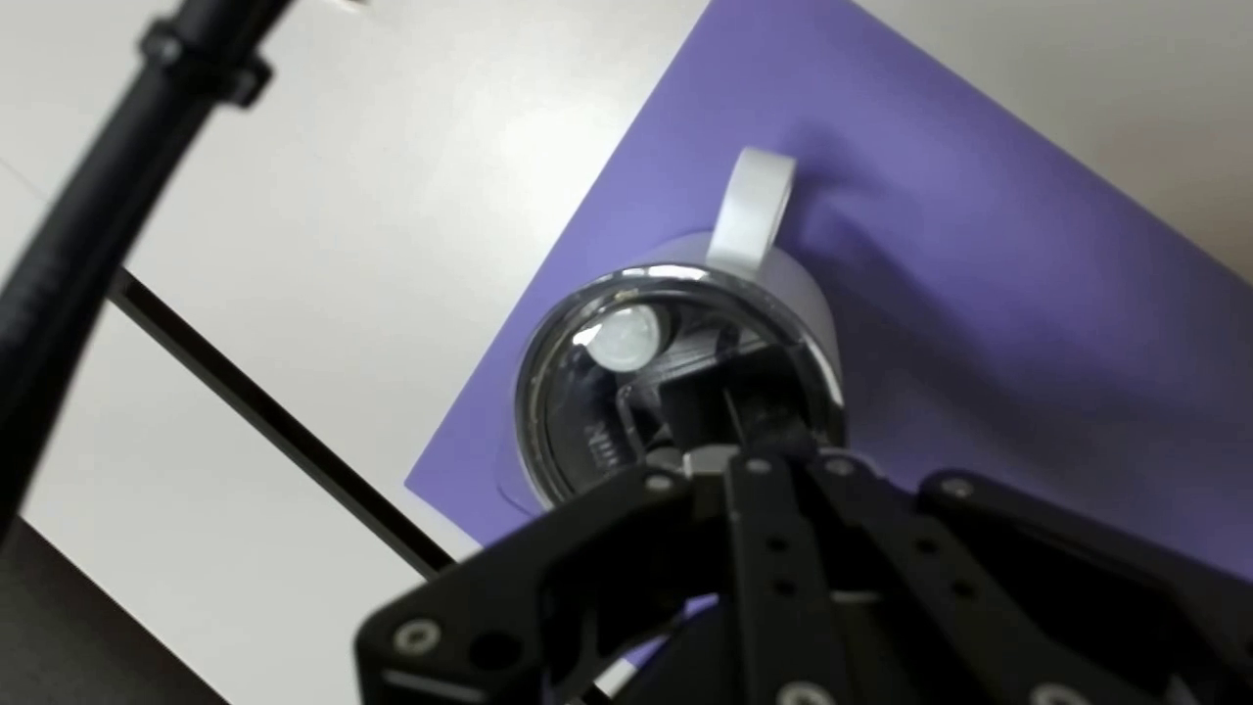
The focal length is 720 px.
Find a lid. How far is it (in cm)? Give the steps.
Pixel: (676, 365)
Endpoints: (515, 403), (813, 338)
Span in the image = sqrt((813 - 515)**2 + (403 - 338)**2) = 305 px
Actual span ~ 7.8 cm
Distance from the camera = focal length * actual span / span in the image = 720 * 7.8 / 305 = 18.4 cm
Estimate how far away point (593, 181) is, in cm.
27.1
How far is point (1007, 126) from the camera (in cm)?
23.2
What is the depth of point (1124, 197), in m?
0.23
